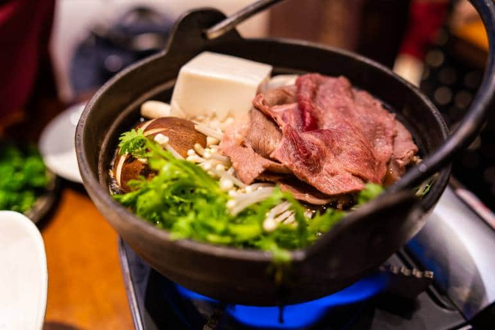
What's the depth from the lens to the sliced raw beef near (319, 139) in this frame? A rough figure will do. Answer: 35 centimetres
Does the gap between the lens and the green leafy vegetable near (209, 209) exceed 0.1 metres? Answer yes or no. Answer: yes
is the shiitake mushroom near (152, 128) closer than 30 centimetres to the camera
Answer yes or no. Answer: no
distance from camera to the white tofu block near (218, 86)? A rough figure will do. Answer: 39 centimetres
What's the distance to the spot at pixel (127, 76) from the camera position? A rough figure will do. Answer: 38 centimetres
